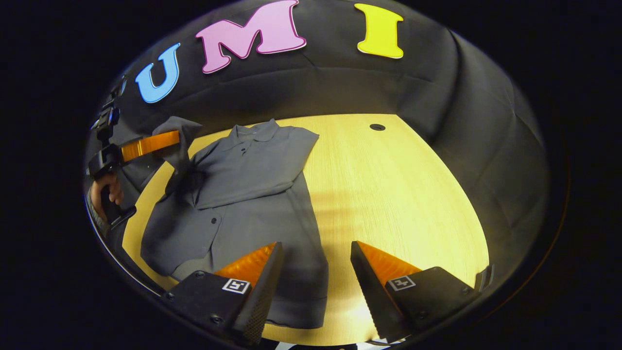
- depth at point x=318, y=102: 51.8 cm
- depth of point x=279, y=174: 31.3 cm
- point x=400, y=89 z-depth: 43.2 cm
